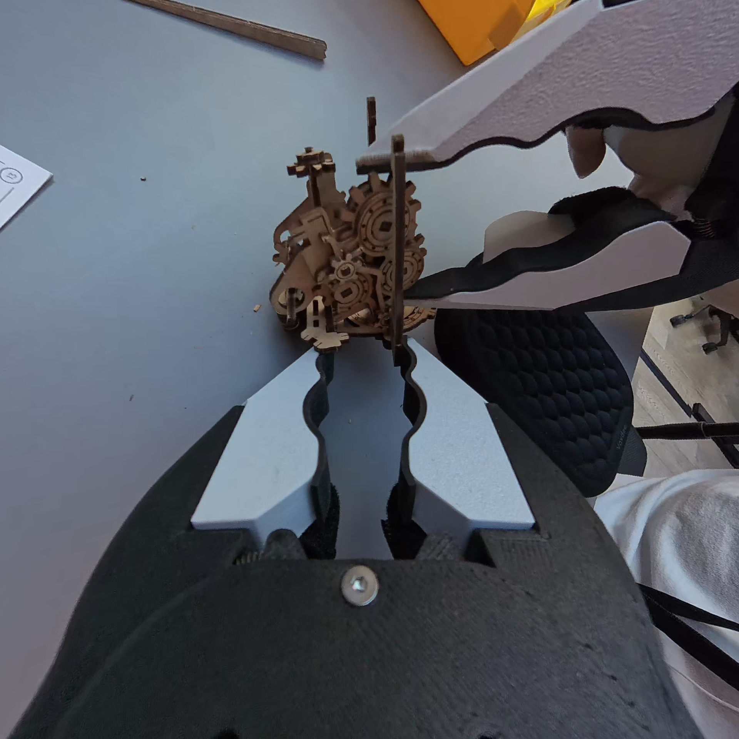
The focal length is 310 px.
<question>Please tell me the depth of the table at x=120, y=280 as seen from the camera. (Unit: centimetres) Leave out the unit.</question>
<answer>13.0</answer>
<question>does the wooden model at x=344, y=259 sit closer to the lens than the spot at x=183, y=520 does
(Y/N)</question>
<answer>N</answer>
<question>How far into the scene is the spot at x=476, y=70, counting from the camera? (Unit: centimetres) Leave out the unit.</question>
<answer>8.0</answer>
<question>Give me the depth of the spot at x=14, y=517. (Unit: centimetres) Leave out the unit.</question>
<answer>10.5</answer>
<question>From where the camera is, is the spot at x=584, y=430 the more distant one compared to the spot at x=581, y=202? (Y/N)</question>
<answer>Y</answer>
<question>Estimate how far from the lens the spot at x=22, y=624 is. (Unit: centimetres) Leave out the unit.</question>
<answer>10.1</answer>
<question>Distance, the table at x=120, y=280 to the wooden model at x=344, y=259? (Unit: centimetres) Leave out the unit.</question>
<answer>9.8</answer>
